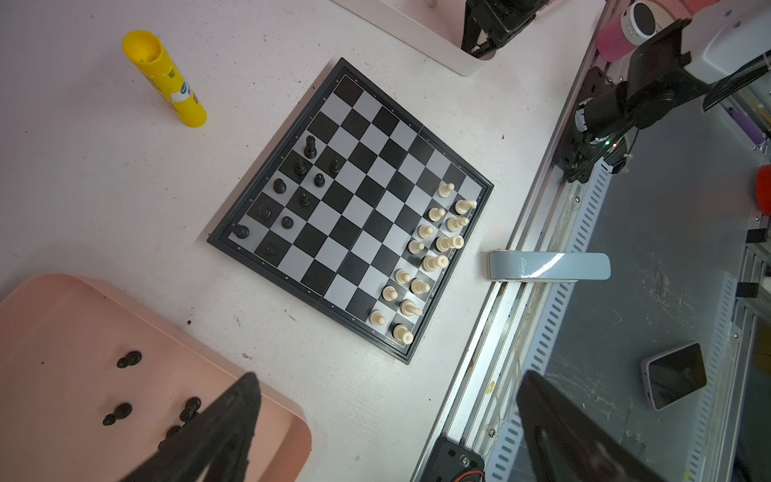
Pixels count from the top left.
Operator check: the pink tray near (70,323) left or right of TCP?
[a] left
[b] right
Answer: a
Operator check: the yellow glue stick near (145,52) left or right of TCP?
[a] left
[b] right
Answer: a
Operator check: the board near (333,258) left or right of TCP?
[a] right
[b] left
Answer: b
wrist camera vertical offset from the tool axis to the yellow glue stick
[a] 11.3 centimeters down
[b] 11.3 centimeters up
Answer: b
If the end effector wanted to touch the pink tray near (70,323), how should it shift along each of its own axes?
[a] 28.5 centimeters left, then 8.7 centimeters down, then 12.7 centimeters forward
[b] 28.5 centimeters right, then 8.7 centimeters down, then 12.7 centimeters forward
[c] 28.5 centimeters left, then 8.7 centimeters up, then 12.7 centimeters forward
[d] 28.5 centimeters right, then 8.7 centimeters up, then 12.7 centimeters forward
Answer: a
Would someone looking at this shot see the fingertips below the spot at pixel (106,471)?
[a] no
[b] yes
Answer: a
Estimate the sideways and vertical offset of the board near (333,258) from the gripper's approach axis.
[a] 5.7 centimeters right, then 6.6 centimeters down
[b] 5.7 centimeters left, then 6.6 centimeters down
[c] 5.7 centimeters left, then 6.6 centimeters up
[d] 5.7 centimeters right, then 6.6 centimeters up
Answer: b
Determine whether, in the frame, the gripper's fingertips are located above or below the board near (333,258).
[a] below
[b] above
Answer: a
